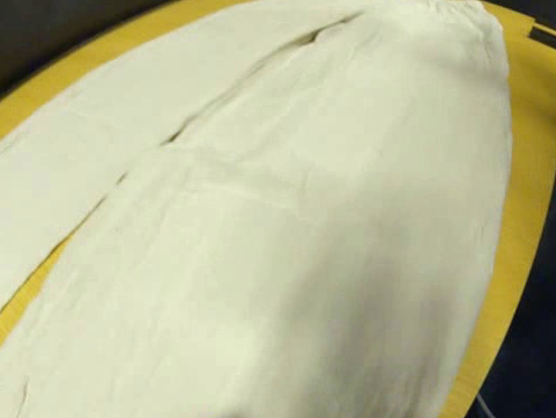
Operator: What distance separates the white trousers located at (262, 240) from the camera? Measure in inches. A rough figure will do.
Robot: Looks like 9 inches.
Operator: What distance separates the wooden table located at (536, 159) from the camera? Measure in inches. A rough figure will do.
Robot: Looks like 10 inches.
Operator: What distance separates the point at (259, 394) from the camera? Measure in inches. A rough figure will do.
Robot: Looks like 6 inches.
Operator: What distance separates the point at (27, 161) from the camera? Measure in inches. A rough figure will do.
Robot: Looks like 12 inches.
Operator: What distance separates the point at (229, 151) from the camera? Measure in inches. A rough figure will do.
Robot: Looks like 11 inches.
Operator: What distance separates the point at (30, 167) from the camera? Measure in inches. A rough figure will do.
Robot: Looks like 12 inches.
